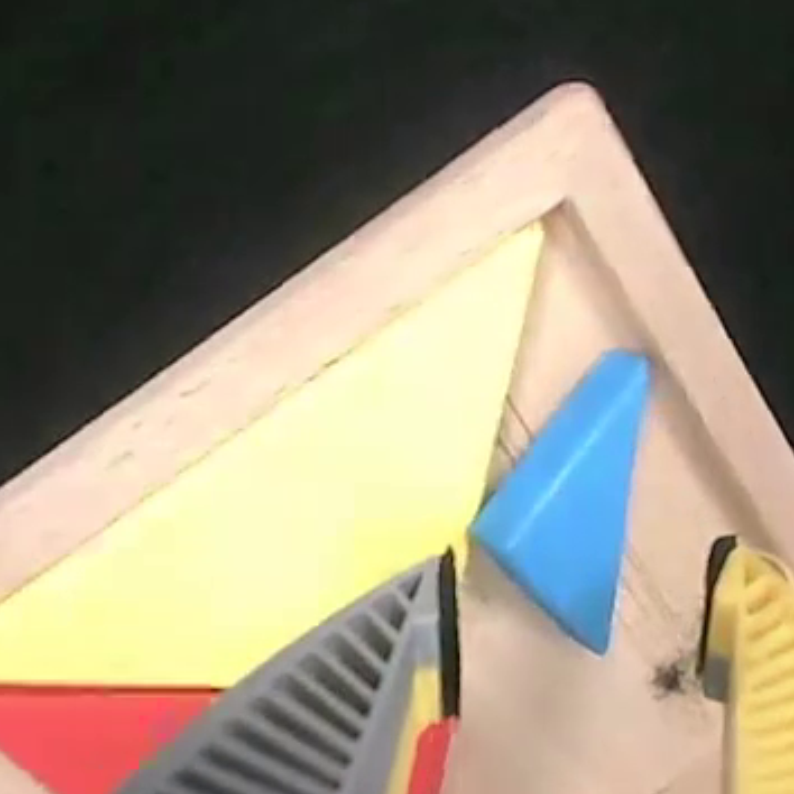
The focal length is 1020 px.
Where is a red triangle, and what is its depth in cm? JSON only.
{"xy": [81, 739], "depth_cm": 14.5}
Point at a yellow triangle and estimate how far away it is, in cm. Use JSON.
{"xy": [357, 478], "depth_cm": 14.5}
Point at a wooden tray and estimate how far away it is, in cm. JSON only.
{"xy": [582, 792], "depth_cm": 17.8}
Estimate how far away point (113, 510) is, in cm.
13.7
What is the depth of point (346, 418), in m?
0.142
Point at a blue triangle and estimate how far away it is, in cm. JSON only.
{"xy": [550, 525], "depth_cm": 14.8}
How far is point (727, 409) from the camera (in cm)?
16.0
